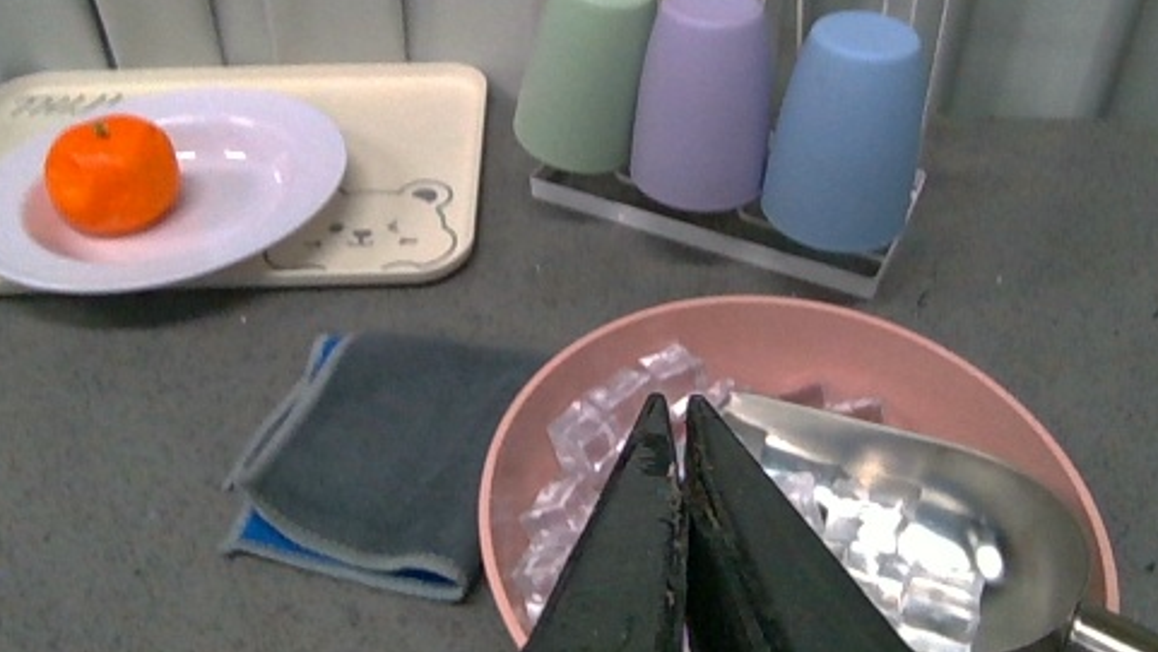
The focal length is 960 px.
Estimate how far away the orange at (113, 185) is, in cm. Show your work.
Actual size ~ 7.1 cm
Opposite edges: (99, 118), (124, 231)
Apparent size = sqrt((124 - 99)**2 + (231 - 118)**2) = 116 px
Depth = focal length * actual size / apparent size = 960 * 7.1 / 116 = 58.8 cm
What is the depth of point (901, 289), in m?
0.559
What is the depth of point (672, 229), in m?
0.593
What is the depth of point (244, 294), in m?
0.558
